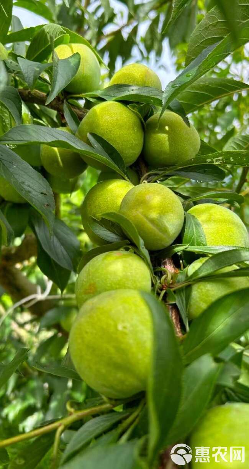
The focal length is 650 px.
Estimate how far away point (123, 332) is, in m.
0.292
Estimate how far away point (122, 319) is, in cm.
29.5
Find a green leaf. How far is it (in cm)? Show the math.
Pixel: (162, 377)
Endpoints: (150, 466), (161, 303)
Size in pixels = sqrt((161 - 150)**2 + (466 - 303)**2) = 163 px
Real size ~ 6.6 cm
Distance from the camera = focal length * real size / size in pixels = 650 * 6.6 / 163 = 26.3 cm
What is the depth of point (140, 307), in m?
0.301
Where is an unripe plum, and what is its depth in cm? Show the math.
Pixel: (113, 343)
Endpoints: (112, 397), (115, 289)
Size in pixels = sqrt((115 - 112)**2 + (397 - 289)**2) = 108 px
Real size ~ 4.8 cm
Distance from the camera = focal length * real size / size in pixels = 650 * 4.8 / 108 = 28.9 cm
